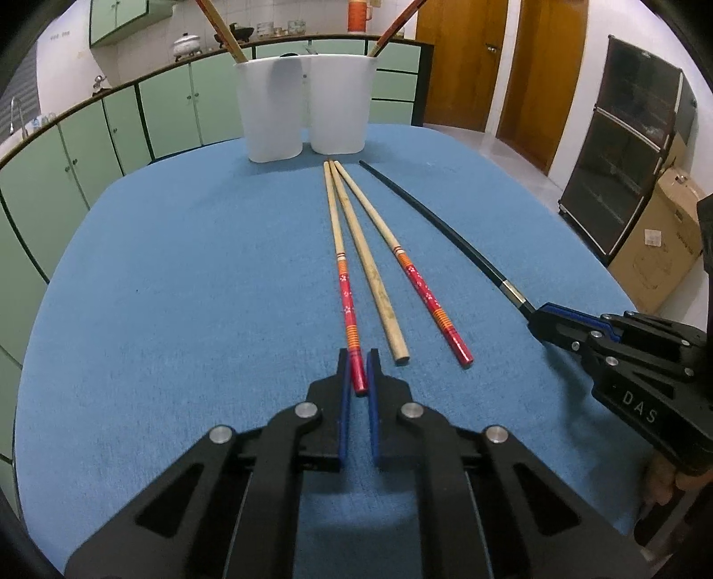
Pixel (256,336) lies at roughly 0.13 m from the camera.
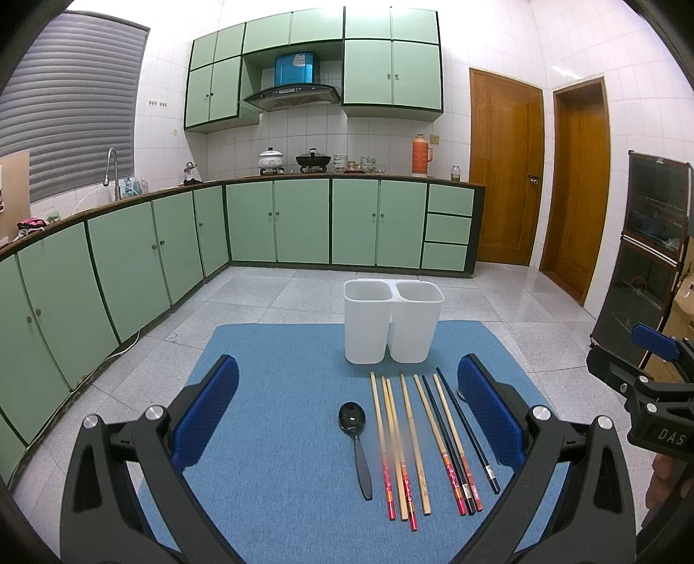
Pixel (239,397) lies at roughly 0.34 m from the camera.
